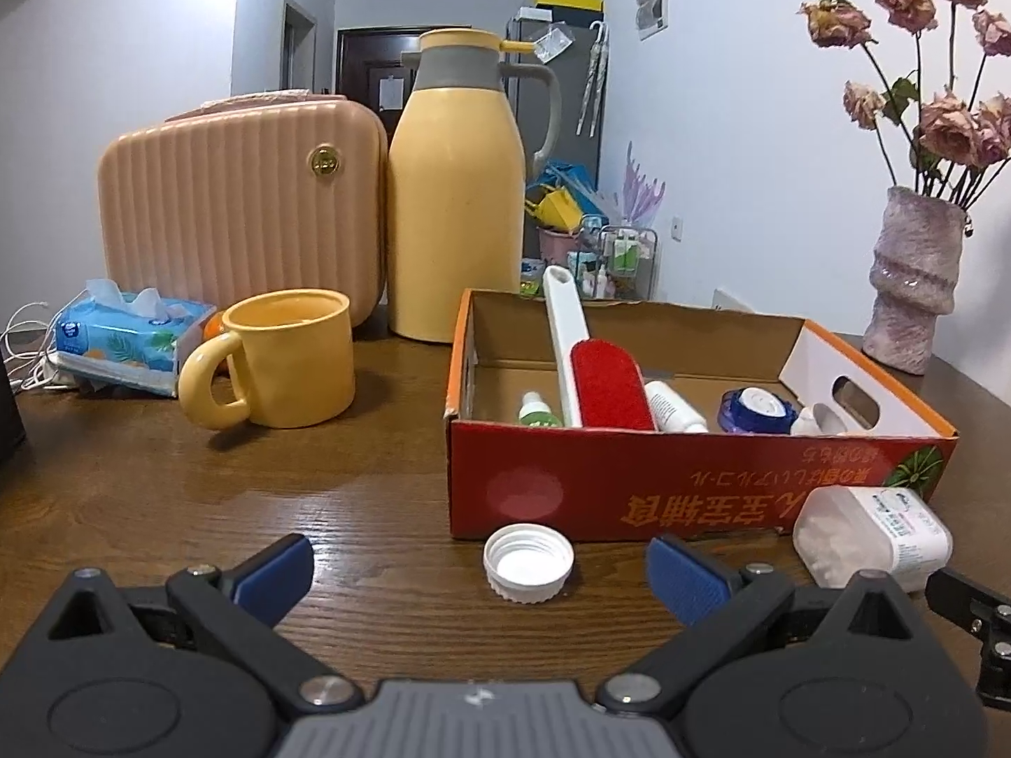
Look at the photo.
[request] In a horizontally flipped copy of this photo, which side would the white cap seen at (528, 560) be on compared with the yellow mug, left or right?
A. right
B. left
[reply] B.
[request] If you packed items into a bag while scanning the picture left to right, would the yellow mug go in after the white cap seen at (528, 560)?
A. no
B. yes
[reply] A.
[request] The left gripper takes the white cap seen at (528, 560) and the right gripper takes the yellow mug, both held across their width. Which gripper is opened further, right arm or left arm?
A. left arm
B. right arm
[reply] B.
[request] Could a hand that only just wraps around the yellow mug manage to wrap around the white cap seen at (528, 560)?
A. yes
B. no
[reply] A.
